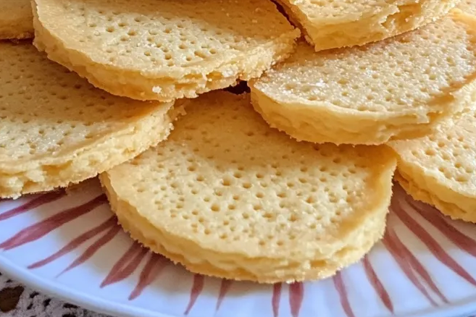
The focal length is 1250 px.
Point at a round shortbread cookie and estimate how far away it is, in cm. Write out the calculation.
Position in the image: (252, 196)
Opposite edges: (101, 178), (385, 211)
Span in pixels = √((385 − 101)² + (211 − 178)²) = 286 px
Actual span ≈ 6.5 cm
Distance = focal length × actual span / span in pixels = 1250 × 6.5 / 286 = 28.4 cm
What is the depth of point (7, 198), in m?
0.286
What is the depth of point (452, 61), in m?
0.304
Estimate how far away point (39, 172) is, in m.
0.284
